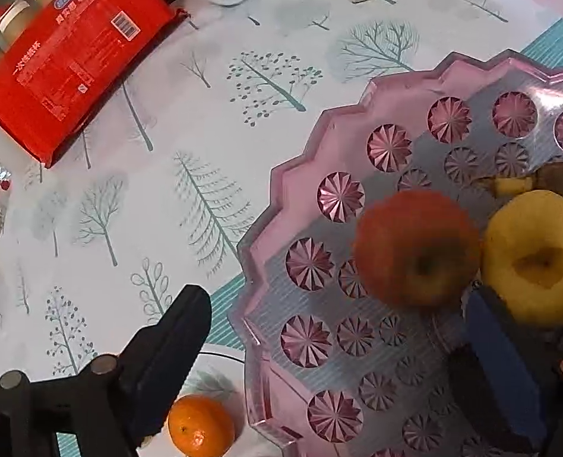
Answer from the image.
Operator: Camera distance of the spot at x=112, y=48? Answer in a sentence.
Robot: Seen from the camera, the spot at x=112, y=48 lies at a depth of 41.1cm.
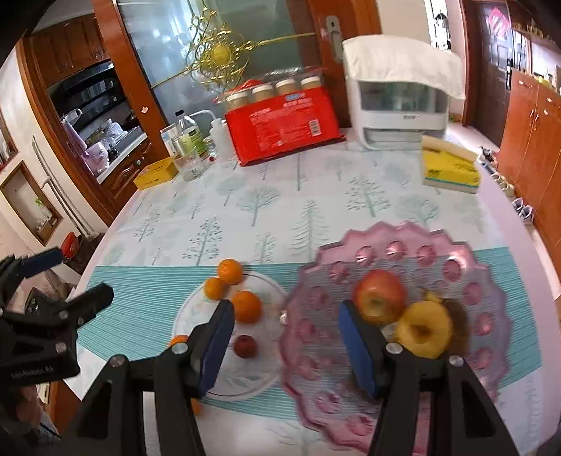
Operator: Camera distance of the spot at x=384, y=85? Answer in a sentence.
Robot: Seen from the camera, the spot at x=384, y=85 lies at a depth of 39.8cm.
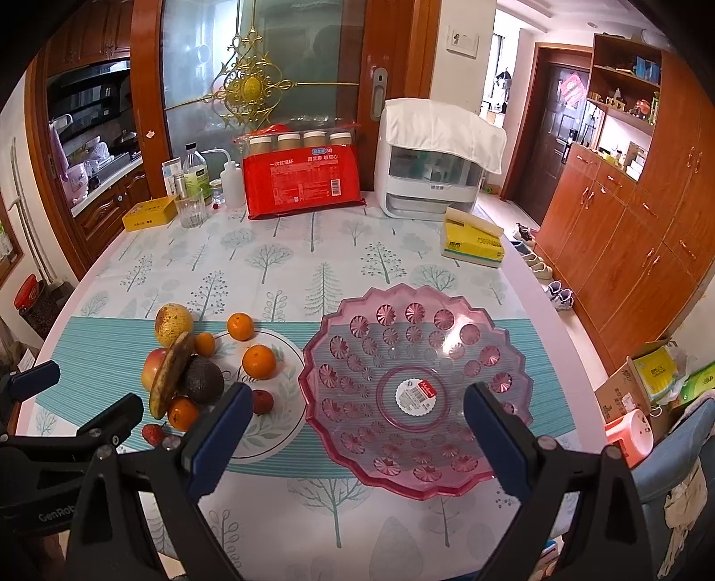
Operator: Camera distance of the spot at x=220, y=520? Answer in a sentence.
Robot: Seen from the camera, the spot at x=220, y=520 lies at a depth of 20.6cm.
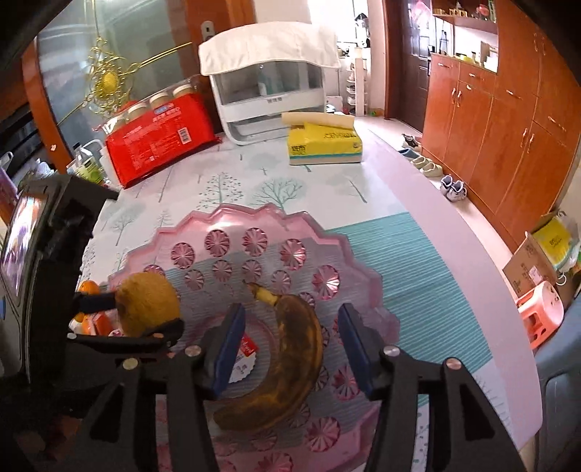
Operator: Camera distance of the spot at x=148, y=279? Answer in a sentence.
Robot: Seen from the camera, the spot at x=148, y=279 lies at a depth of 15.6cm.
